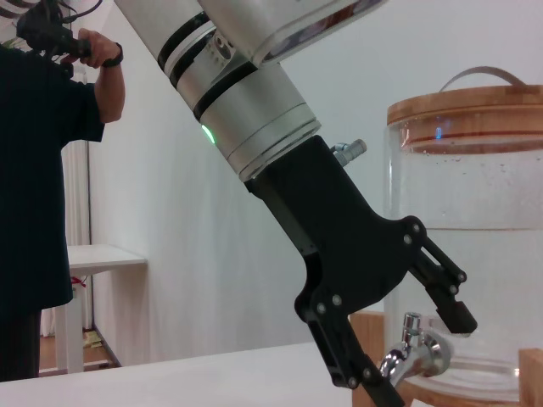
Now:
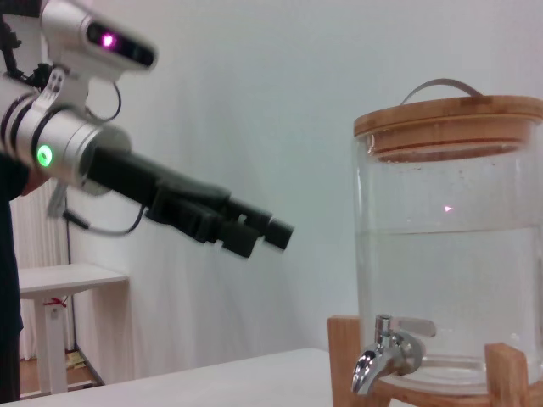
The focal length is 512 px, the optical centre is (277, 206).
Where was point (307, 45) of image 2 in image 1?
[338, 30]
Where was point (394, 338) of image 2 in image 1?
[422, 338]
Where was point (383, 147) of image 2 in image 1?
[418, 136]
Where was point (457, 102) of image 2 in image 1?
[502, 90]
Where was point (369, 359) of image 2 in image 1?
[395, 359]
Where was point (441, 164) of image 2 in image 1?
[481, 157]
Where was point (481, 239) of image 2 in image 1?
[521, 238]
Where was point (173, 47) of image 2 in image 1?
hidden
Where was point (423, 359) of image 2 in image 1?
[451, 360]
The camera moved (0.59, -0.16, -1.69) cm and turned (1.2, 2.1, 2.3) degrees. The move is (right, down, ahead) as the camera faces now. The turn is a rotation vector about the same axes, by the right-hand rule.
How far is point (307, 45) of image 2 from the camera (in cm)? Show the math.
Match in image 1: (338, 30)
Lens distortion: small
Without the rotation = (338, 30) rotated by (-1.2, -2.1, -2.3) degrees = (312, 41)
Parallax in x = 312 - 307 = 5 px, too small to triangulate
Depth: about 92.6 cm
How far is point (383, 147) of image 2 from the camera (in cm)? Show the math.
Match in image 1: (418, 136)
Lens distortion: small
Without the rotation = (418, 136) rotated by (-1.2, -2.1, -2.3) degrees = (395, 142)
Parallax in x = 395 - 383 = 12 px
Pixels from centre = 395 - 277 = 118 px
Depth = (focal length * move right - pixels from centre * move ahead) / parallax = (512 * 0.59 - 118 * (-1.69)) / 12 = (302.08 - (-199.42)) / 12 = 501.5 / 12 = 41.8 cm
